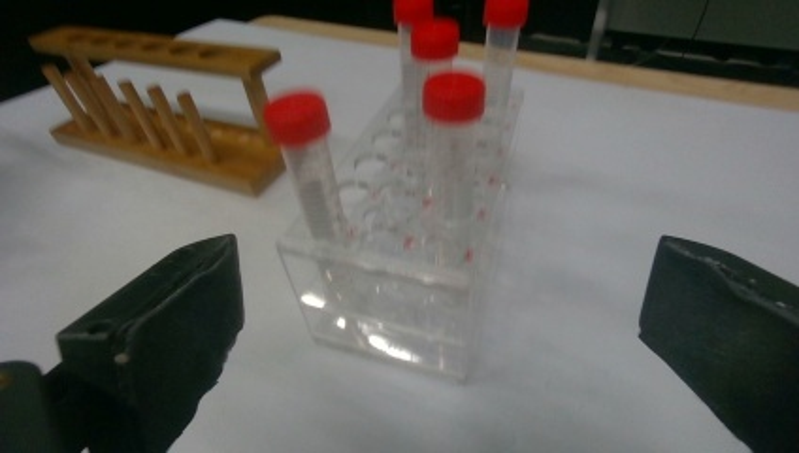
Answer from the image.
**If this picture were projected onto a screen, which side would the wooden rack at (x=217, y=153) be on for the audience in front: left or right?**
left

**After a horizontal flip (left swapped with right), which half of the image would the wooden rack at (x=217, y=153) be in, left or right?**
right

